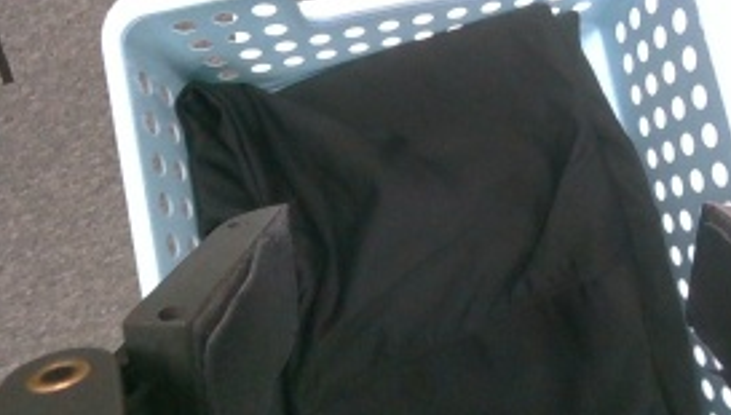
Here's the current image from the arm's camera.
Give me the depth of the spot at pixel <726, 341>. (Unit: millimetres) Answer: 83 mm
Is it the case that the light blue perforated basket at <670, 46> lies farther from the camera than the black cloth at <459, 287>? True or false? Answer: false
How far is the spot at pixel <641, 330> from me, looking through this camera? (Unit: millimetres) Answer: 238 mm
Could you estimate how far the spot at pixel <298, 234> is from the camera? (Unit: millimetres) Answer: 253 mm
